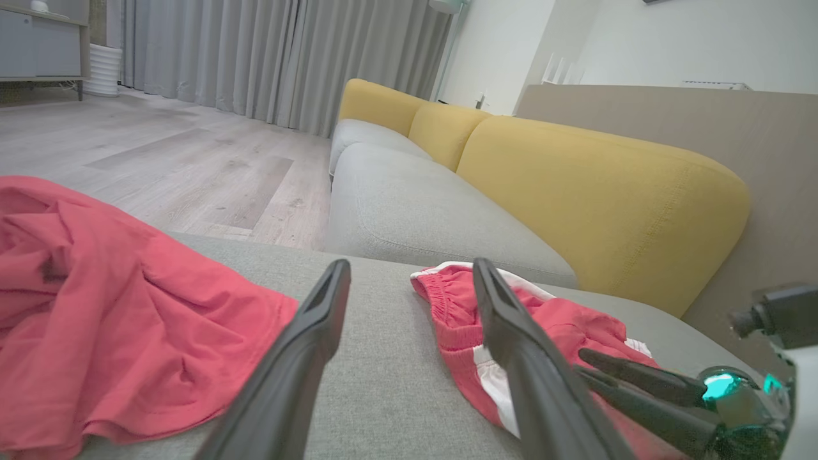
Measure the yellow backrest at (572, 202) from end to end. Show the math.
True size: about 111.4 cm
Opposite edges: (457, 169), (731, 248)
Size in the image = sqrt((731 - 457)^2 + (248 - 169)^2) = 285 px
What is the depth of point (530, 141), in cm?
112.6
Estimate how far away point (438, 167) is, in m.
1.41
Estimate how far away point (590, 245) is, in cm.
78.9
